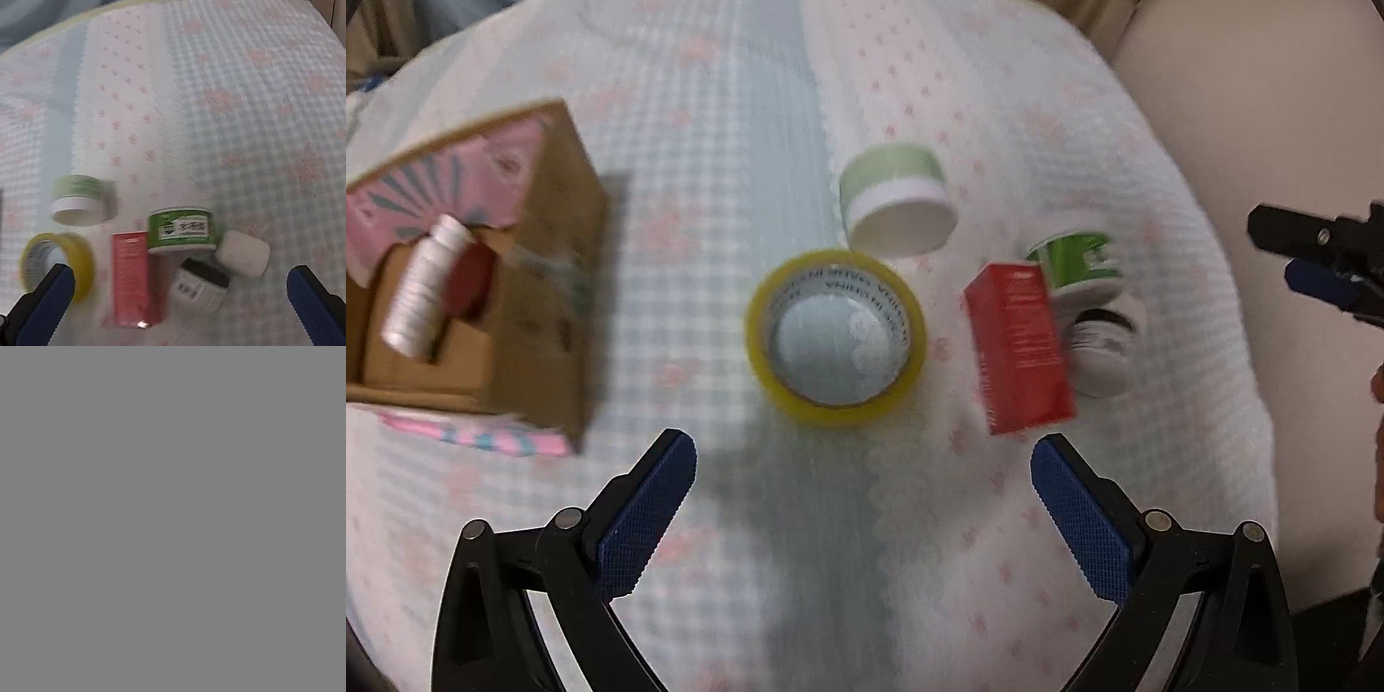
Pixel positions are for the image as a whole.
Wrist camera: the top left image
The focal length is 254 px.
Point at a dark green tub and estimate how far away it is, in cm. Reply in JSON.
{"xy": [181, 231], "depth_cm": 23.4}
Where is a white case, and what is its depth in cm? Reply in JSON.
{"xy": [242, 254], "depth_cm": 25.6}
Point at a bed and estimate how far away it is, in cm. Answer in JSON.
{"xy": [282, 87], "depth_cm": 33.5}
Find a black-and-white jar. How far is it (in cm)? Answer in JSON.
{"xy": [199, 283], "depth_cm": 22.4}
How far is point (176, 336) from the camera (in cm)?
25.1
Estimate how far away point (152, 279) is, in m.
0.262
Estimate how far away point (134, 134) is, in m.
0.351
